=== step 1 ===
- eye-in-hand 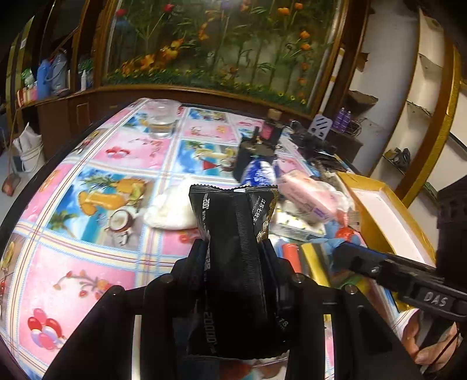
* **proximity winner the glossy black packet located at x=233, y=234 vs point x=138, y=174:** the glossy black packet located at x=233, y=234
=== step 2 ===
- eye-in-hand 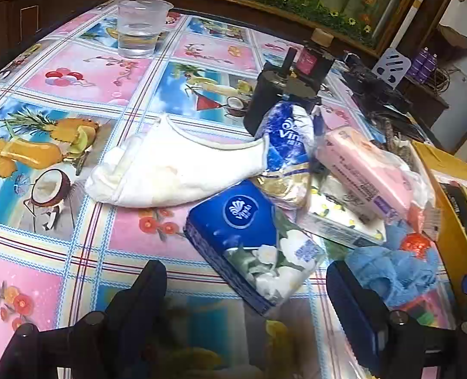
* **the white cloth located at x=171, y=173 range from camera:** 0.163 m
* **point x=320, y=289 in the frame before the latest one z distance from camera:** 0.067 m
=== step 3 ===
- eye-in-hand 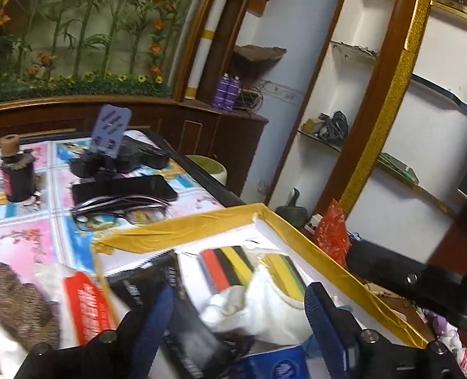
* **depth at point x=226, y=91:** 1.427 m
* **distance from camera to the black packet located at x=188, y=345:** 0.153 m
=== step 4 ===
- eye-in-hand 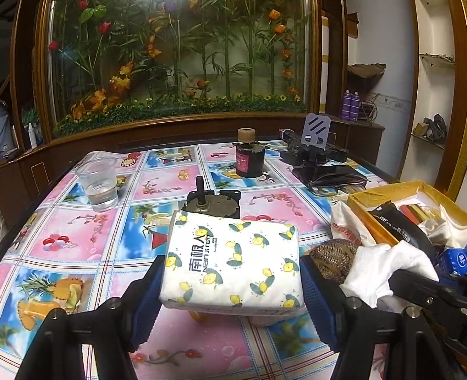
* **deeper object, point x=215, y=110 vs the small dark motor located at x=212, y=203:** point x=215, y=110
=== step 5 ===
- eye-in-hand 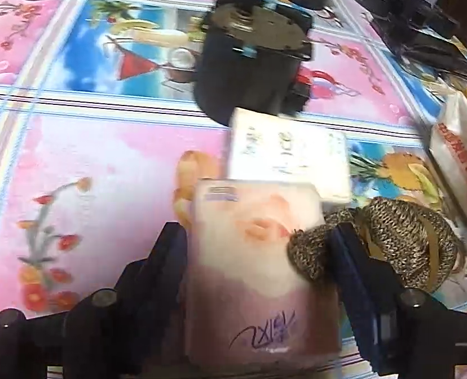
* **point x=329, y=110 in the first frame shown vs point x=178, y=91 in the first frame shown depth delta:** 0.342 m
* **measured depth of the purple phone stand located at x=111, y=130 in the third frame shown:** 0.356 m
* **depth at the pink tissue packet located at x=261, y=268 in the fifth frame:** 0.123 m
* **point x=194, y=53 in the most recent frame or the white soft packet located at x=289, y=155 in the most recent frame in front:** the white soft packet located at x=289, y=155 in the most recent frame
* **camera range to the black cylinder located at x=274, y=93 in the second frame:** 0.219 m
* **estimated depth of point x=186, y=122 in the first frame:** 0.469 m
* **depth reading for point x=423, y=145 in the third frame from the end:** 0.936 m
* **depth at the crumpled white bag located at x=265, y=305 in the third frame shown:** 0.178 m
